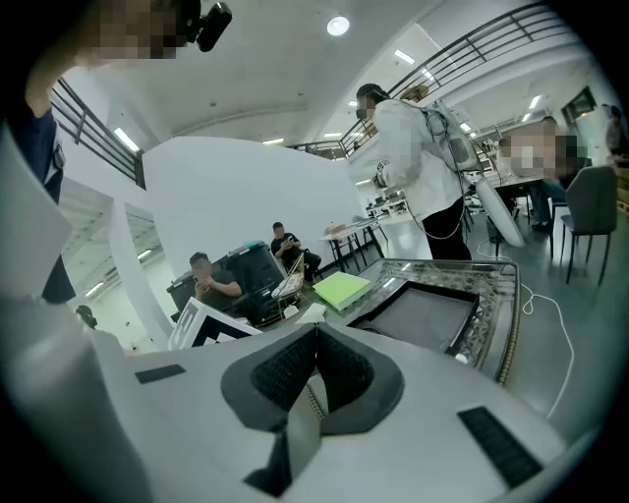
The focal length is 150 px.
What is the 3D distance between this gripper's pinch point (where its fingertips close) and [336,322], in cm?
39.5

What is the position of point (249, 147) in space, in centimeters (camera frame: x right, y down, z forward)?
(-124.6, -194.7, 233.3)

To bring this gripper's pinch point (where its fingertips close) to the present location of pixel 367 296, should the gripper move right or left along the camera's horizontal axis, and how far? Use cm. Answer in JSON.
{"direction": "right", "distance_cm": 19.8}

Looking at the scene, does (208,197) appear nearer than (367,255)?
Yes

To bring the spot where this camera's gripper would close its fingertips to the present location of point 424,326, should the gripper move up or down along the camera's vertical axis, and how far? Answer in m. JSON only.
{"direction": "down", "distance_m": 0.119}

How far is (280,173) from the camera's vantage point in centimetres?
259.5

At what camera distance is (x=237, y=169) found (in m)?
2.25

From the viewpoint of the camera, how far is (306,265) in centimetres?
224.1

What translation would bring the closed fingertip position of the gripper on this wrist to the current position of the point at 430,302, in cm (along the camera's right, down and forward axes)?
(31.4, 8.2, 22.0)

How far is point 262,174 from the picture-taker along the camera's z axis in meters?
2.45

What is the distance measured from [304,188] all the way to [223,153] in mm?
1653

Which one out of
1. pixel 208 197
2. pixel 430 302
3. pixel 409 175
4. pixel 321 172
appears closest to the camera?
pixel 430 302

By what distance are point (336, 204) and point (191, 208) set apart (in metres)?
2.78

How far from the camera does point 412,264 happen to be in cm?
56.9

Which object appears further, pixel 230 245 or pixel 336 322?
pixel 230 245

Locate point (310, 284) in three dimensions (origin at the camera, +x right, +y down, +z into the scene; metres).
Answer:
(-0.086, 0.528, 2.331)

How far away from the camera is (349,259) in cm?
306.6

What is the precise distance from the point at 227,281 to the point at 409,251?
264.8 cm

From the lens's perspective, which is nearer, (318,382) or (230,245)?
(318,382)

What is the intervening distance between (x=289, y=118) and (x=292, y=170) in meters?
4.78

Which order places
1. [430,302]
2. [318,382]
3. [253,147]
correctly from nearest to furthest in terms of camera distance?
[318,382] → [430,302] → [253,147]

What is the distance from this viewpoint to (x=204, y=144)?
2.00 metres

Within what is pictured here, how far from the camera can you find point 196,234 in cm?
199.4

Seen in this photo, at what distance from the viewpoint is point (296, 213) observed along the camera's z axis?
2703 mm

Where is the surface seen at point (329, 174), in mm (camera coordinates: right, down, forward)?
(322, -1741, 3136)

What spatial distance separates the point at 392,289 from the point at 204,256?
162.6 centimetres

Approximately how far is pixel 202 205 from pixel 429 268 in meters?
2.86
